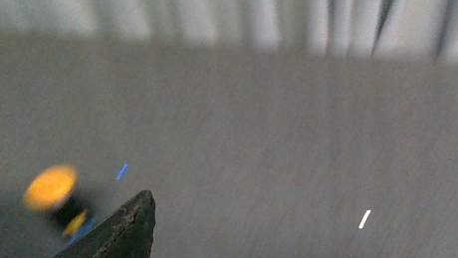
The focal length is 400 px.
Question: How far left or right of the fingertips is the round yellow cap at x=53, y=184? Use a full sentence.
Answer: Measured sideways from the fingers, the position of the round yellow cap at x=53, y=184 is 20.5 cm left.

Question: What advance is still needed to bring the fingertips level with the round yellow cap at x=53, y=184? Use a full sentence.
Answer: The forward distance from the fingertips along the approach axis to the round yellow cap at x=53, y=184 is 18.1 cm.

